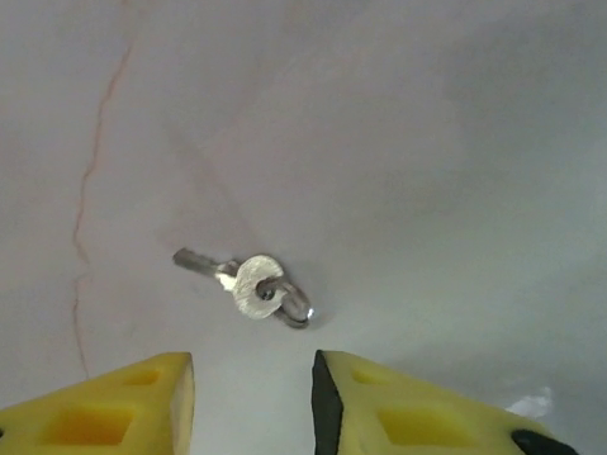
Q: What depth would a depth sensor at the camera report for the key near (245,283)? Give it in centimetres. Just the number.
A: 13.1
